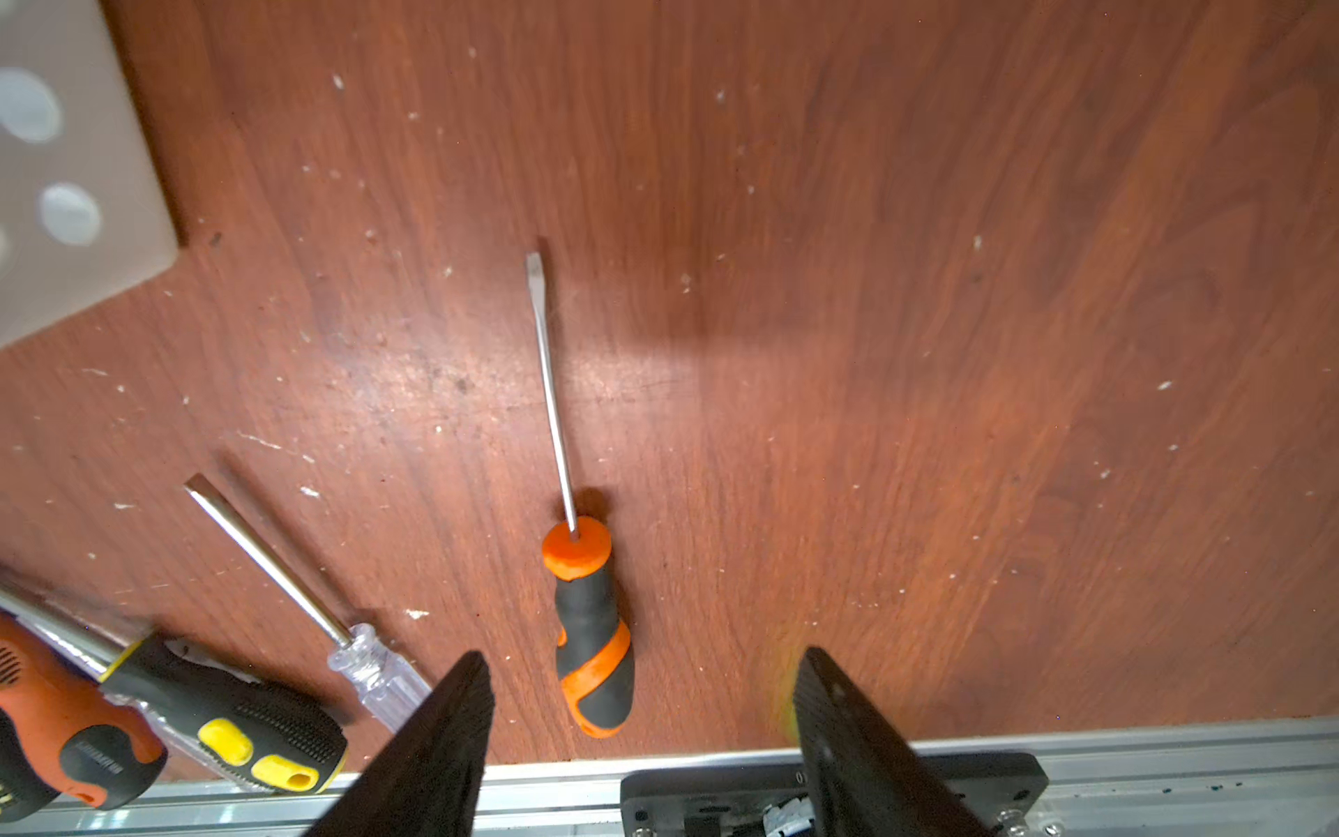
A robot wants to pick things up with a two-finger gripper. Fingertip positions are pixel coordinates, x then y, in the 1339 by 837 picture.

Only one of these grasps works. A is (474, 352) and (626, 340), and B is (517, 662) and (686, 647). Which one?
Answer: B

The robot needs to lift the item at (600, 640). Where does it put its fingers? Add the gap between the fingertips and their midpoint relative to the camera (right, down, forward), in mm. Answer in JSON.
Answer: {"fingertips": [[514, 555], [649, 540]], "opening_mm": 42, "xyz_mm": [-20, 40, 143]}

